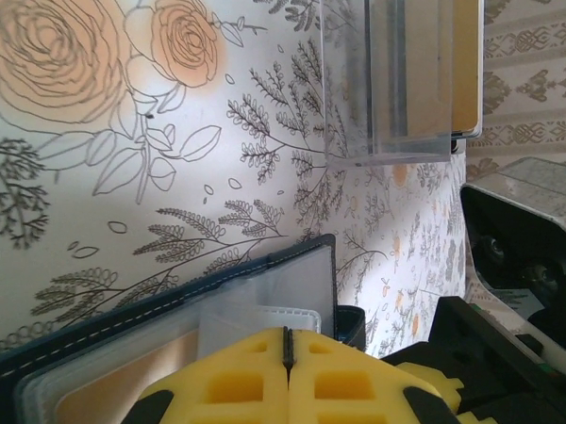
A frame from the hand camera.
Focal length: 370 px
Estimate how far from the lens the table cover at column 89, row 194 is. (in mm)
89 millimetres
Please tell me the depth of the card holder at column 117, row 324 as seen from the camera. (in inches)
3.7 inches
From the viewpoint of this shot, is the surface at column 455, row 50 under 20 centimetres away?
Yes
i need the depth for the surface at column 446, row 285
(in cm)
48.0 centimetres
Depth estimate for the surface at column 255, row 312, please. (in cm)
11.2 centimetres
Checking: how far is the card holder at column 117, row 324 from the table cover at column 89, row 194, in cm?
3.4 centimetres
